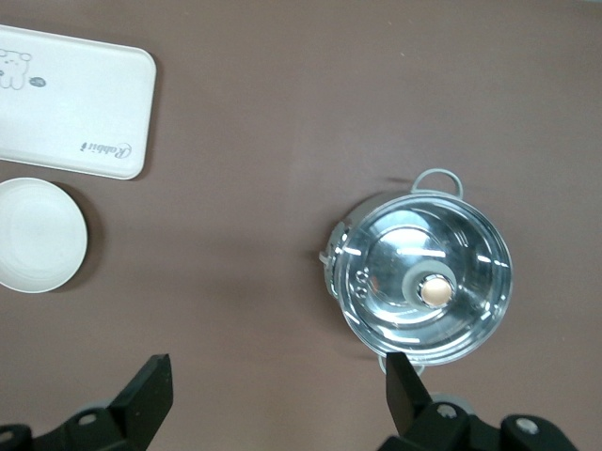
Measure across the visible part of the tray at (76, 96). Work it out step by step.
Real span ≈ 22.1 cm
Opposite edges: (59, 169), (81, 40)
Span in pixels = √((81 - 59)² + (169 - 40)²) = 131 px
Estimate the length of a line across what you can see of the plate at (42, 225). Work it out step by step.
Real span ≈ 19.2 cm
Opposite edges: (43, 180), (43, 291)
Span in pixels = 291 - 180 = 111 px
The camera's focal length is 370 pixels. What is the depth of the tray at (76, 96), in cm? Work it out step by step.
Depth = focal length · real span / span in pixels = 370 · 22.1 / 131 = 62.4 cm
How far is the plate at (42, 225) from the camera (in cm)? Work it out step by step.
Depth = focal length · real span / span in pixels = 370 · 19.2 / 111 = 64.0 cm
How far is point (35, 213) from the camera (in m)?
0.63
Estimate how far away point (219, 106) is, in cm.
61.6
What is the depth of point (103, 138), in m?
0.62
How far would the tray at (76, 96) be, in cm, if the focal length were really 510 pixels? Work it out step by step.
Depth = focal length · real span / span in pixels = 510 · 22.1 / 131 = 86.0 cm
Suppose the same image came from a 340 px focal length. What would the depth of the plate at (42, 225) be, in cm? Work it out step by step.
Depth = focal length · real span / span in pixels = 340 · 19.2 / 111 = 58.8 cm
